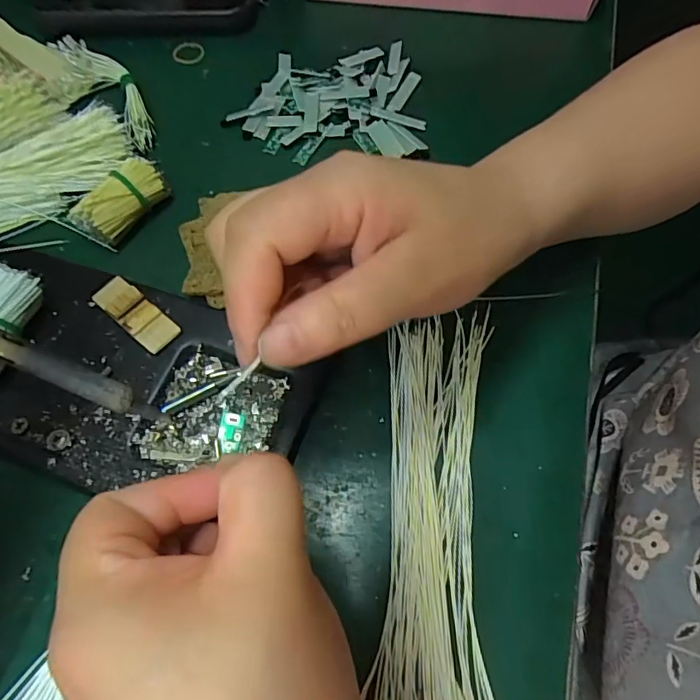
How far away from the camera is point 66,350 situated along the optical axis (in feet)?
0.83

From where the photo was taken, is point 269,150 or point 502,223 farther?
point 269,150

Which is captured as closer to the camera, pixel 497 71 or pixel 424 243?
pixel 424 243

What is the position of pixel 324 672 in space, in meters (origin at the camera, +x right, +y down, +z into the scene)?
(-0.006, 0.075, 0.119)

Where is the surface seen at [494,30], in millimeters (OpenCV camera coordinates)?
(111, -244, 391)

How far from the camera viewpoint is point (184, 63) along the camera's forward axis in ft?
1.21

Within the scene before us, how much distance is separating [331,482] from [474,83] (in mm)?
366

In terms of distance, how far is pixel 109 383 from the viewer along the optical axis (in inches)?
5.90

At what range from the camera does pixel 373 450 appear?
0.23 m

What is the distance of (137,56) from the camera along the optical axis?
1.205 ft

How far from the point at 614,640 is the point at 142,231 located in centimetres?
30.5

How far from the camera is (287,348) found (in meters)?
0.15

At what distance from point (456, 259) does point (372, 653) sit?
0.499ft

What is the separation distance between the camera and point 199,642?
0.386 feet

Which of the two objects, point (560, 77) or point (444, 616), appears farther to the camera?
point (560, 77)

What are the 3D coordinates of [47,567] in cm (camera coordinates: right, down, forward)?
(-13.0, 9.3, 21.8)

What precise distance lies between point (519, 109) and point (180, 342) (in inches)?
14.53

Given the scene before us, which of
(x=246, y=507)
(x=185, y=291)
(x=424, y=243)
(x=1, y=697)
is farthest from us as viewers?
(x=185, y=291)

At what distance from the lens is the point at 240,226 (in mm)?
146

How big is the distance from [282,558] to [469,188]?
12.8cm

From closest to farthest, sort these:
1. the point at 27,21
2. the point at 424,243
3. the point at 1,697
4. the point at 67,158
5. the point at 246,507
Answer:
the point at 246,507
the point at 424,243
the point at 1,697
the point at 67,158
the point at 27,21

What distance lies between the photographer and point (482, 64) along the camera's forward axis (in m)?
0.41

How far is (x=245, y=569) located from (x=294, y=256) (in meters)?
0.09
